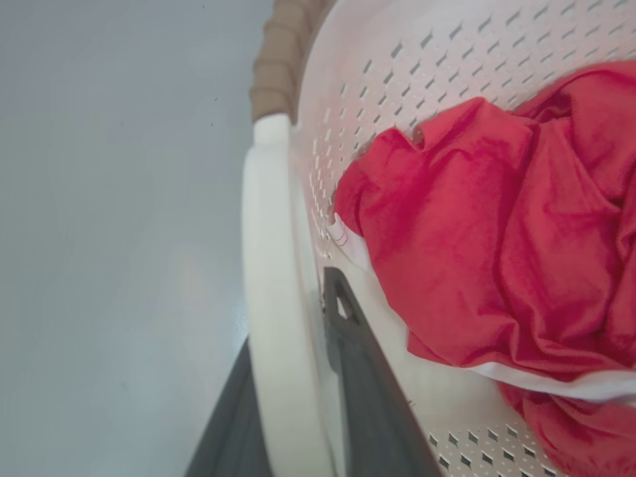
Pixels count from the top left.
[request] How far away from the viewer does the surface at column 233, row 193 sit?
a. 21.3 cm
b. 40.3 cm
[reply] b.
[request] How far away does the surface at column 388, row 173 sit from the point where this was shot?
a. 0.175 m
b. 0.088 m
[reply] a.
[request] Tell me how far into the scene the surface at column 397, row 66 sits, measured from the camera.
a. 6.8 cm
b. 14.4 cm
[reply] b.
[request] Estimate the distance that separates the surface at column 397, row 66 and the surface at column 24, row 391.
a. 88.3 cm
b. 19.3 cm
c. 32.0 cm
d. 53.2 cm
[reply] d.
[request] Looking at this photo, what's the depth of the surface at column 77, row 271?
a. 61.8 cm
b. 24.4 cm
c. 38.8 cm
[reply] c.
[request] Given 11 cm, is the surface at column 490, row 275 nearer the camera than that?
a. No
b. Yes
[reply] a.
